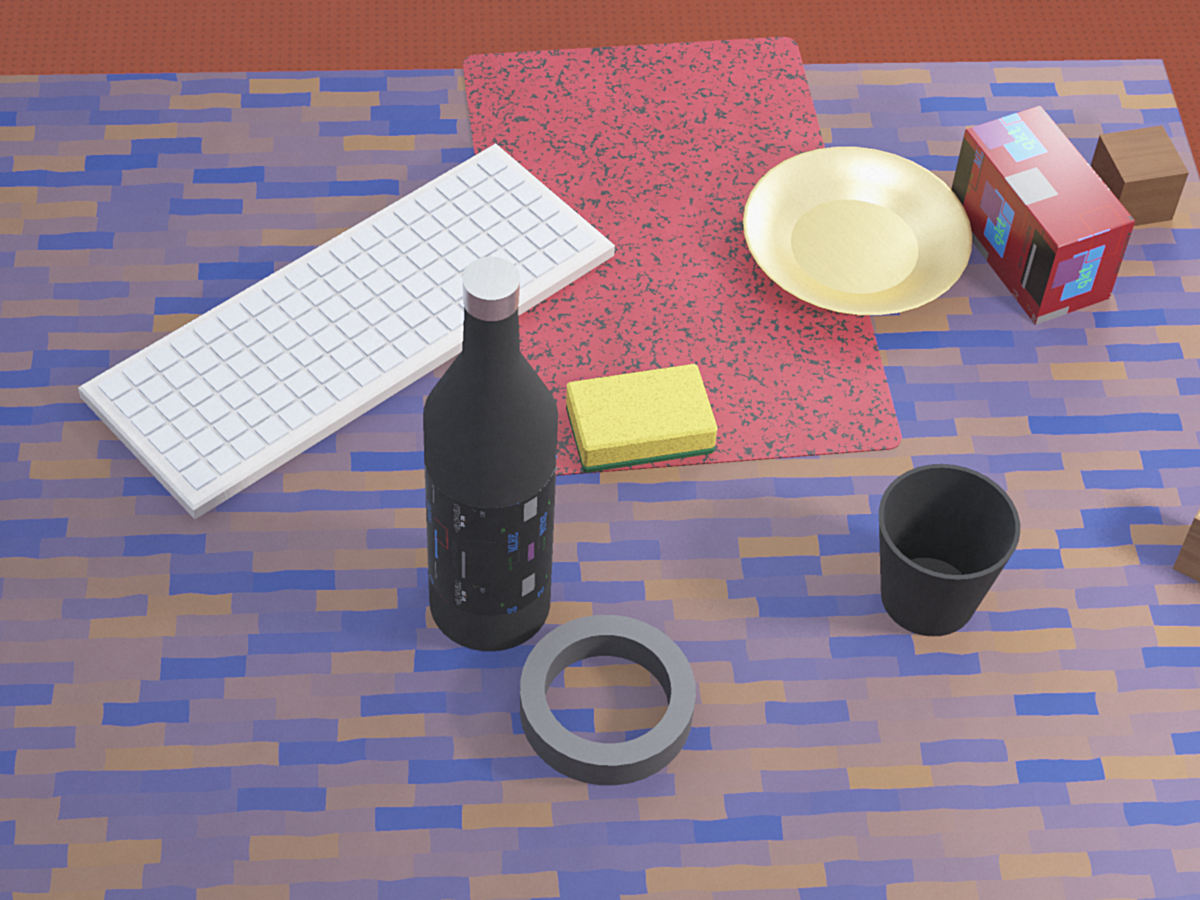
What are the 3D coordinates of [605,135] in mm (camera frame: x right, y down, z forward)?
(4, -232, 1660)

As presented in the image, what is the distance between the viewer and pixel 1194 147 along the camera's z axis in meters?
2.77

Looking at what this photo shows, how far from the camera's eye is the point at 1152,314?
62.02 inches

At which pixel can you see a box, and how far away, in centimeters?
[1040,214], 151.8 centimeters

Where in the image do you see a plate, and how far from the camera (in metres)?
(857, 230), 1.606 metres

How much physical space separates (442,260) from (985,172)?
1.252 ft

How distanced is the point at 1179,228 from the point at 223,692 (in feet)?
2.51

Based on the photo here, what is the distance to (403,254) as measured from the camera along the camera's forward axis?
156.0 cm

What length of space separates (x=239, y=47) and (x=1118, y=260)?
154.0 centimetres

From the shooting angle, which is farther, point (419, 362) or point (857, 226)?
point (857, 226)

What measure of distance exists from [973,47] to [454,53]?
660mm

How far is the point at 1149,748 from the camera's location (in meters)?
1.36

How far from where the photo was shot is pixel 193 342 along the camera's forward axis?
4.922 ft

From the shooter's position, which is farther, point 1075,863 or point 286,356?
point 286,356

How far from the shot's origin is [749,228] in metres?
1.58

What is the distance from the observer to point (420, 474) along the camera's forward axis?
1.46 meters

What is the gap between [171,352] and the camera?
1.49 metres

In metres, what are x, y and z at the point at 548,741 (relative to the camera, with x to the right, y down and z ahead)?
(-0.030, 0.171, 1.319)
